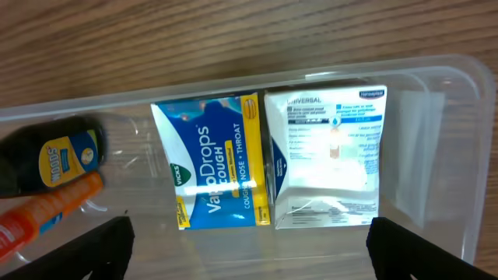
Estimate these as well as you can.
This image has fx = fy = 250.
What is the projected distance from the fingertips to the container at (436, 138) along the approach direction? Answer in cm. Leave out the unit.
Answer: 12.5
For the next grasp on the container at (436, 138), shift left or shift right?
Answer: right
